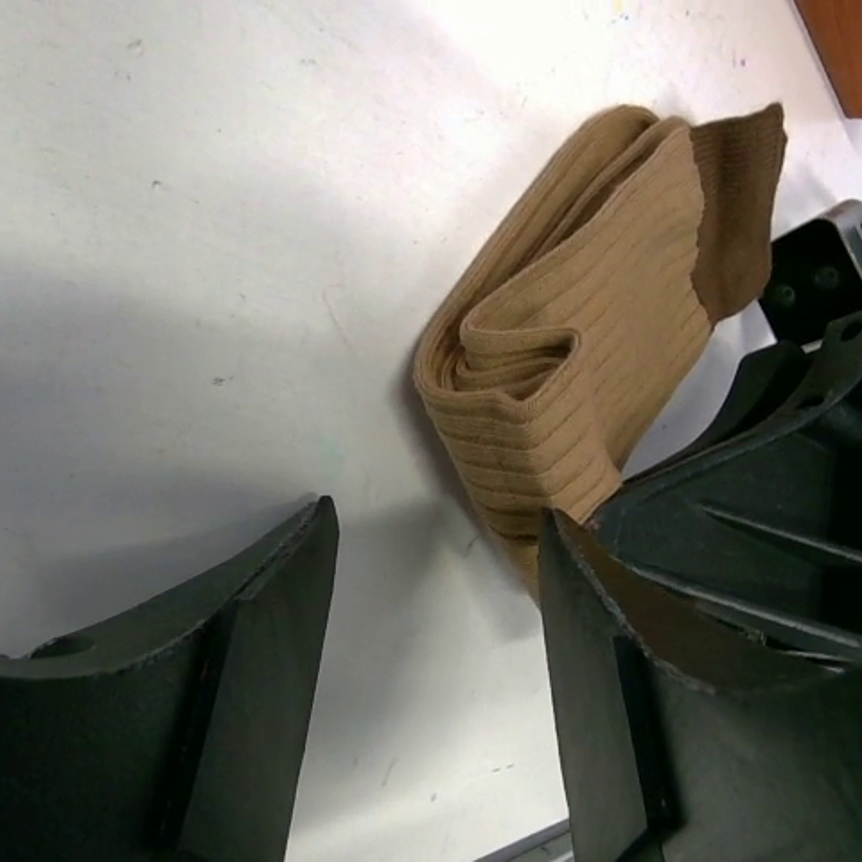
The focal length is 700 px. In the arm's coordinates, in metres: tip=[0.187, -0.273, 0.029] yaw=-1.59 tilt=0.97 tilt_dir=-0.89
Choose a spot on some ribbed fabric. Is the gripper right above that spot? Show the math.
Ribbed fabric: pixel (586, 306)
Going straight down, the gripper lands at: (371, 490)
Gap right in the image ≈ 0.050 m
Gap up in the image ≈ 0.040 m
Image right, in the arm's axes = (cos(yaw), sin(yaw)) = (cos(-1.59), sin(-1.59)) = (-0.019, -1.000)
Image up, in the arm's axes = (-sin(yaw), cos(yaw)) = (1.000, -0.019)
Move = gap right × image right + gap up × image up = 0.050 × (-0.019, -1.000) + 0.040 × (1.000, -0.019) = (0.039, -0.051) m
Target = tip + move = (0.187, -0.273) + (0.039, -0.051) = (0.226, -0.324) m
Length of the move = √(0.039² + (-0.051)²) = 0.064 m
Lined up (within 0.02 m)? 0.064 ≥ 0.02, so no
